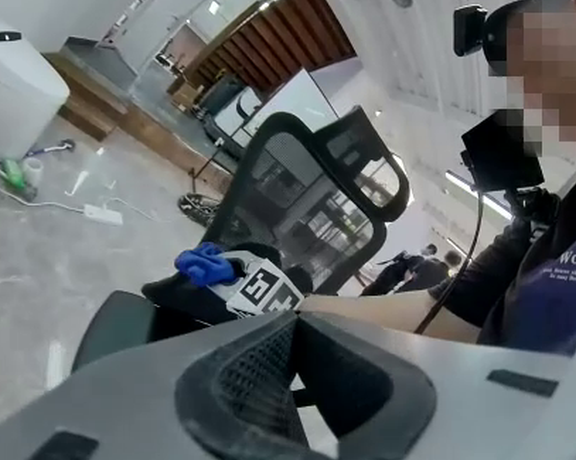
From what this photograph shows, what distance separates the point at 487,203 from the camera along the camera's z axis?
2377 mm

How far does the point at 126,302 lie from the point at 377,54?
3358 mm

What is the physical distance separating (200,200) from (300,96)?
1.486 meters

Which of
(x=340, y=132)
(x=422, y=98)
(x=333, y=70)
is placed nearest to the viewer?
(x=340, y=132)

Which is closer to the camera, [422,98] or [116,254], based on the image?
[116,254]

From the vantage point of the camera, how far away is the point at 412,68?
6.635ft

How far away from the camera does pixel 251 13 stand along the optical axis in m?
2.454

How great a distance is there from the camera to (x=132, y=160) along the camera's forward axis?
1604 mm

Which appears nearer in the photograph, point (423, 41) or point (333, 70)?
point (423, 41)

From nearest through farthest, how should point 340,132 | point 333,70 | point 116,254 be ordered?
point 340,132
point 116,254
point 333,70

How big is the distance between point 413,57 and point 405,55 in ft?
0.427

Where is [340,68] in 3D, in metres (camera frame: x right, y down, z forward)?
(0.794, -2.481, 2.714)

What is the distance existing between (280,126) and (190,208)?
1577 millimetres

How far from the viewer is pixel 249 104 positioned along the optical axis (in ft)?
9.409

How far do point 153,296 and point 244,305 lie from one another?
326 mm

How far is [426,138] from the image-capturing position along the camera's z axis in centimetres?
301.0

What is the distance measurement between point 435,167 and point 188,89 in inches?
181.84

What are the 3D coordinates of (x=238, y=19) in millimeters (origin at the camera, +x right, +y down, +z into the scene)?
(-913, -3619, 2670)

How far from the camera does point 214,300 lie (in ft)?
1.789

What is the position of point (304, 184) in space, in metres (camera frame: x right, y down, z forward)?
(0.041, -0.111, 0.513)

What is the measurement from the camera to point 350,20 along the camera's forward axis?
1792 millimetres

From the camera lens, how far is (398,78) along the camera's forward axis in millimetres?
2391

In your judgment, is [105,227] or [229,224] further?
[105,227]
